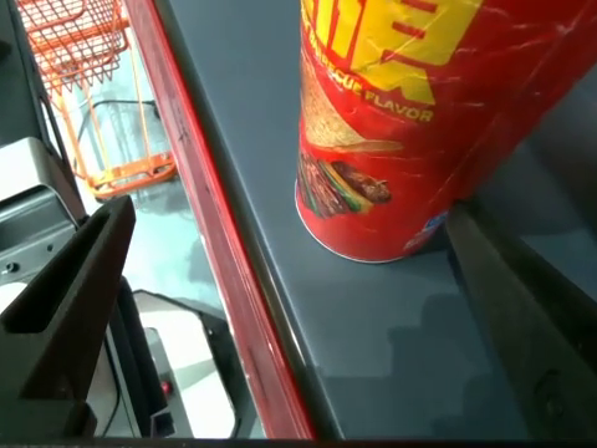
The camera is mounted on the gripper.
[request] Which is nearer to the camera, would you say: the point at (501,387) or the point at (583,149)? Answer in a sentence.
[reply] The point at (501,387) is in front.
[request] Which one is more distant from the lens: the point at (491,303) or the point at (113,391)? Tell me briefly.
[reply] The point at (113,391), I'd say.
[request] depth from camera for the point at (586,199)
In centimeters, please. Answer in a sentence.
[reply] The depth is 20cm.
[request] How far off is the point at (408,64) from whoever took this picture? In centimeters, please. Answer in a sentence.
[reply] The point at (408,64) sits about 8cm away.
[request] Is the point at (205,75) at less than 10cm from the camera?
[reply] No
[request] What's the distance between the point at (586,199) and the point at (113,391)? In centimeters, please. Answer in a sentence.
[reply] It's about 31cm.
